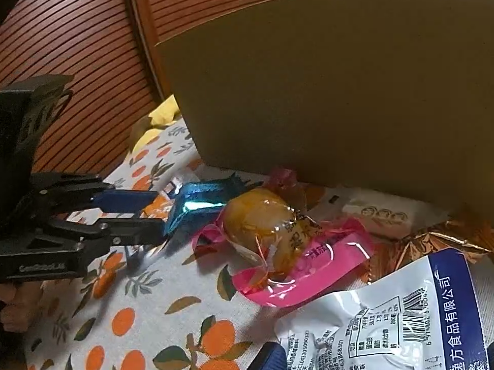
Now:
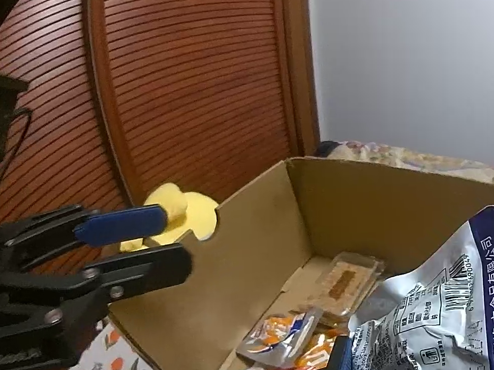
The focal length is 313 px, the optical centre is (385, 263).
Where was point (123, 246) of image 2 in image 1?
[153, 121]
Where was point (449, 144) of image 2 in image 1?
hidden
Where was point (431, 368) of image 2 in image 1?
moved
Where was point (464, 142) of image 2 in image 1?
hidden
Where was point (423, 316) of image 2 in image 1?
moved
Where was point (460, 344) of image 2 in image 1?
moved
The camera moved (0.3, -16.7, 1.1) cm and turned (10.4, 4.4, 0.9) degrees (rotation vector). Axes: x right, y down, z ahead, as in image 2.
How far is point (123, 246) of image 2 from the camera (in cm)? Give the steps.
Same point in image 1: (153, 121)
Lens distortion: too large to triangulate
Depth by eye ≈ 45.8 cm
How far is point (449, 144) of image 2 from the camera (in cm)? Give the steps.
Same point in image 1: hidden, so can't triangulate
Depth by eye ≈ 193.2 cm
